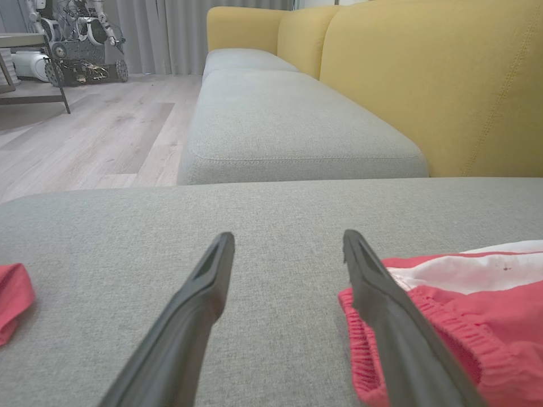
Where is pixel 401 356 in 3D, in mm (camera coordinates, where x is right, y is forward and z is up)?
(30, 59, -35)

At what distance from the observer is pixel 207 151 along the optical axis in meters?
0.559

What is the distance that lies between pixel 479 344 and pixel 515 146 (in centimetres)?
62.7

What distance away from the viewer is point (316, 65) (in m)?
1.515

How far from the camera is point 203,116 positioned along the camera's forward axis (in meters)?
0.734

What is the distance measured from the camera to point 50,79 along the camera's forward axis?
2.545 metres

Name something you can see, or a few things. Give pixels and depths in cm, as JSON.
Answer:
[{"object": "pale wood floor", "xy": [67, 135], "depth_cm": 151.8}, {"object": "yellow backrest", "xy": [462, 85], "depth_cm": 57.2}]

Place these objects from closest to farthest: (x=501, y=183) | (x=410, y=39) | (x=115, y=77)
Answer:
1. (x=501, y=183)
2. (x=410, y=39)
3. (x=115, y=77)

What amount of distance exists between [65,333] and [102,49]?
10.977ft

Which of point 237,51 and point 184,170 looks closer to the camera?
point 184,170

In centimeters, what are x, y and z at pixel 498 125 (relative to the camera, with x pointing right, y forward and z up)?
(46.1, 52.9, 16.0)

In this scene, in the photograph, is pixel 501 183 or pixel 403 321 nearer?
pixel 403 321

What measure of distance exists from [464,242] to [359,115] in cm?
56.9

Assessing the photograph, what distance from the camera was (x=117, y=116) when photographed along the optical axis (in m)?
1.866

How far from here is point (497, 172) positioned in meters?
0.579

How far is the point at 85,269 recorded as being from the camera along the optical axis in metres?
0.232

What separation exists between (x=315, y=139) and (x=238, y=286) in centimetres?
44.6

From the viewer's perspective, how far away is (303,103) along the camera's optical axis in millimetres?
792
